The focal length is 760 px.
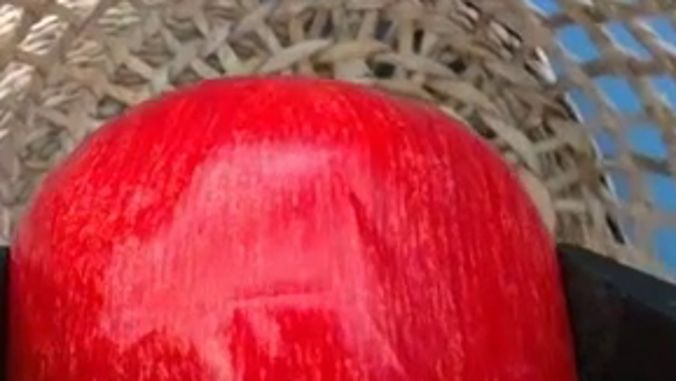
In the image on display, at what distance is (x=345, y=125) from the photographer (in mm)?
93

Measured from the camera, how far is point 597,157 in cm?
30.9

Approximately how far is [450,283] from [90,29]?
0.233 metres

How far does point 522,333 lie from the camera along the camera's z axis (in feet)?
0.302

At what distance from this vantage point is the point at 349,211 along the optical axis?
0.087 metres

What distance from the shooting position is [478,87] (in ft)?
1.027

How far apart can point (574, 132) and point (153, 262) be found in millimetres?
255

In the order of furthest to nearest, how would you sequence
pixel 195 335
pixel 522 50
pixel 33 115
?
1. pixel 522 50
2. pixel 33 115
3. pixel 195 335

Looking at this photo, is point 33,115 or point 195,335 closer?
point 195,335

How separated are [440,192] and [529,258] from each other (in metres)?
0.014

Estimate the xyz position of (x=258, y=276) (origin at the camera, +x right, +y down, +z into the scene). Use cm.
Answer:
(-0.9, 0.9, 8.2)

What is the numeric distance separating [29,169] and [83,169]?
0.203 m

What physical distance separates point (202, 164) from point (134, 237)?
12 mm

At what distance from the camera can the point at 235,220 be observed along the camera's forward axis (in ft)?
0.278

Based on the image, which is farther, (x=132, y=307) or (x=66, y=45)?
(x=66, y=45)

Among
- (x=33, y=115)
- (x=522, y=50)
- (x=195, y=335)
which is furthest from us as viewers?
(x=522, y=50)

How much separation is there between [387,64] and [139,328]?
9.44 inches

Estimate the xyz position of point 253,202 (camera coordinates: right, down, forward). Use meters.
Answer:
(-0.010, 0.001, 0.086)

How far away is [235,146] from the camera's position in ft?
0.294

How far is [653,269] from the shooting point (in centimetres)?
29.9

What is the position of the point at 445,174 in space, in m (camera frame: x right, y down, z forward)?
(0.012, -0.002, 0.095)

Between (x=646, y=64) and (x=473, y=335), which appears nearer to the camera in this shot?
(x=473, y=335)

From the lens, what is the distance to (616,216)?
0.308m
